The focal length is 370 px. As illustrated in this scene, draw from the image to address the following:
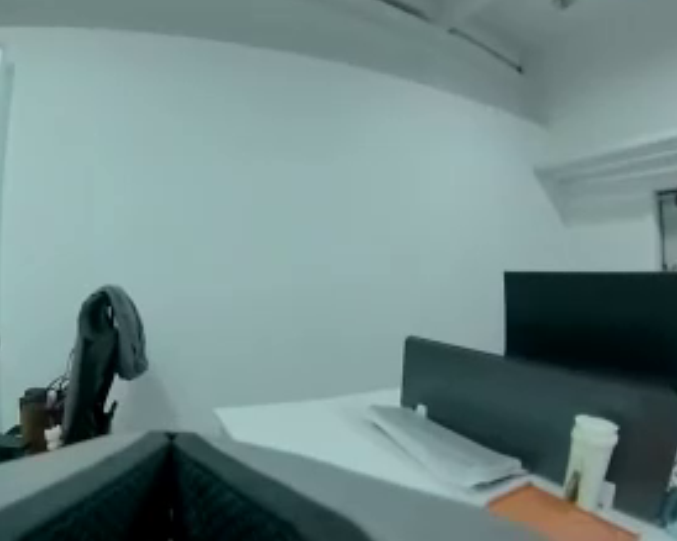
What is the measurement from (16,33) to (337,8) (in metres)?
2.299

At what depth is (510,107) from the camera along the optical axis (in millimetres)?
3807

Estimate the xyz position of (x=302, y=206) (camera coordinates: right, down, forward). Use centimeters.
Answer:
(-19.4, -36.6, 216.1)

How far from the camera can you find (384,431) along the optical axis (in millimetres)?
1176

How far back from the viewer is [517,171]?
3.523 metres

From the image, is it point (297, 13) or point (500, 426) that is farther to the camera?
point (297, 13)

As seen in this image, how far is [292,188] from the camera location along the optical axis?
212.9cm

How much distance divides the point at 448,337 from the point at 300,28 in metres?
2.379

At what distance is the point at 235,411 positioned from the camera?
1.220 meters

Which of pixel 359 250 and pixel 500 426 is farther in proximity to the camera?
pixel 359 250

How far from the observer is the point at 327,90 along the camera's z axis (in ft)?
7.658

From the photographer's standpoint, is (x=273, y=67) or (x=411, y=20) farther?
(x=411, y=20)

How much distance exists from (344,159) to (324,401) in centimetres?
149.7

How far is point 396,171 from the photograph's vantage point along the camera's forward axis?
2598 millimetres

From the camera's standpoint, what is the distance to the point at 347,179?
235.4 centimetres

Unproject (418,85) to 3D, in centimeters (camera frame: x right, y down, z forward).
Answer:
(68.7, -138.2, 284.7)

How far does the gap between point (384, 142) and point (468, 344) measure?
1571 mm

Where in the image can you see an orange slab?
[581, 529]
